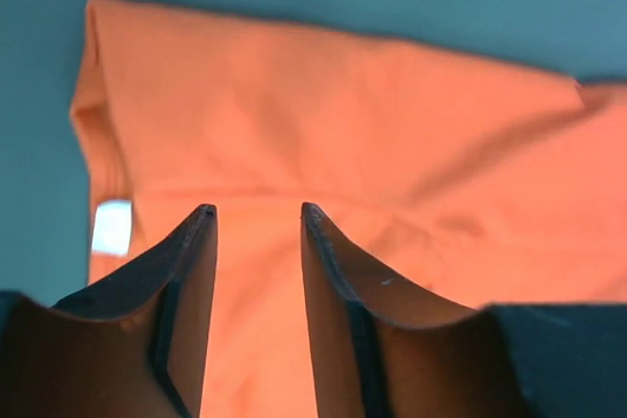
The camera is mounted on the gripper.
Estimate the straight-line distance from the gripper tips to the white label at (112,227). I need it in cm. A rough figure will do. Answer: 10 cm
